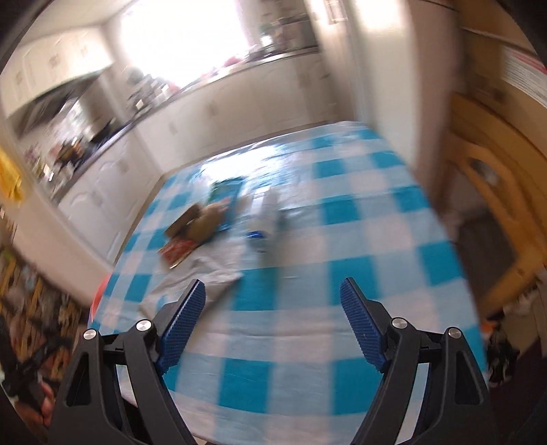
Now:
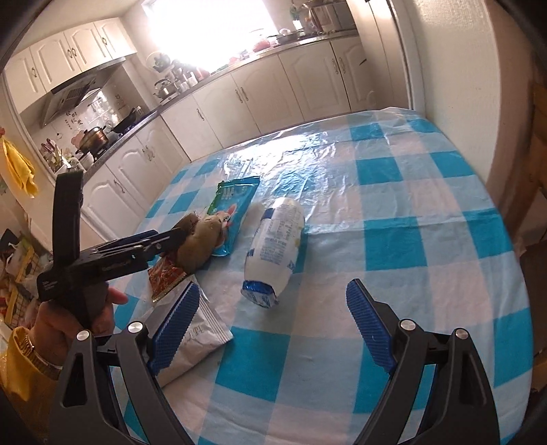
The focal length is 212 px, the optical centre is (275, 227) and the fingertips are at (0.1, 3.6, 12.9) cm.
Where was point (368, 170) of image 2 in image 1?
[325, 168]
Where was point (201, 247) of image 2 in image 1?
[206, 226]
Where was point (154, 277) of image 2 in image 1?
[167, 252]
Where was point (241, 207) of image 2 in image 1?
[233, 198]
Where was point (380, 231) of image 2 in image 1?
[334, 203]
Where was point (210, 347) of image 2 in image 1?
[225, 284]
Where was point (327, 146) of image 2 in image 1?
[293, 153]
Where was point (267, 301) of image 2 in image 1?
[264, 249]
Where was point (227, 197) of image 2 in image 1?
[220, 192]
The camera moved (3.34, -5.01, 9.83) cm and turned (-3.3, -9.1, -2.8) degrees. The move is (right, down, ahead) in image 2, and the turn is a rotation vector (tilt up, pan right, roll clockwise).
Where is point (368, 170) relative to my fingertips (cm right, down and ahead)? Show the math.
Same point in image 1: (325, 168)
Lens distortion: small
Corrected for the turn = (325, 168) rotated by (3.3, 9.1, 2.8) degrees = (367, 155)
Disparity in y = 155 − 170 = -15 px
Pixels from centre = 155 − 227 = -72 px
Depth = (focal length × move down − pixels from centre × move ahead) ÷ disparity = (212 × (-5.01) − (-72) × 9.83) ÷ (-15) = (-1062.12 − (-707.76)) ÷ (-15) = -354.36 ÷ (-15) = 23.6 cm
Right of the camera ≈ 11.4 cm
Down from the camera ≈ -6.9 cm
From the fingertips = (right, down, depth) − fingertips = (11.4, -6.9, 23.6) − (0.1, 3.6, 12.9) = (11.3, -10.5, 10.7) cm
Is that point where the fingertips would close? no
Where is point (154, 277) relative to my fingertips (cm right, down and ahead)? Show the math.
Same point in image 1: (167, 252)
Lens distortion: too large to triangulate
Depth by eye ≈ 23.2 cm
Right of the camera ≈ -15.4 cm
Down from the camera ≈ 6.4 cm
From the fingertips = (right, down, depth) − fingertips = (-15.4, 6.4, 23.2) − (0.1, 3.6, 12.9) = (-15.5, 2.8, 10.3) cm
Is that point where the fingertips would close? no
